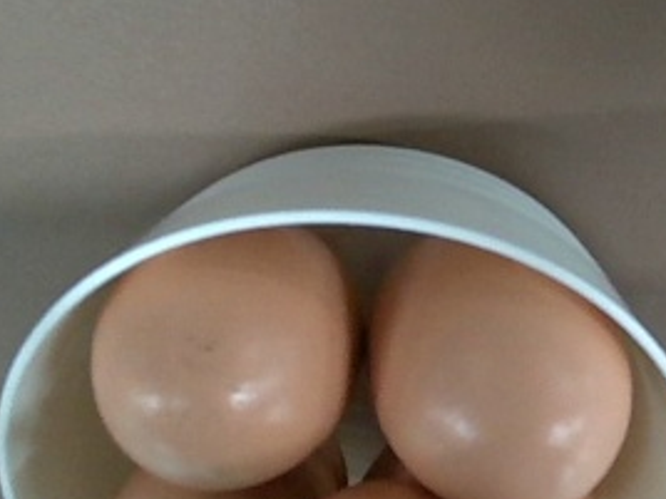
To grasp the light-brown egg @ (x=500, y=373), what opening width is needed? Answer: 0.043 m
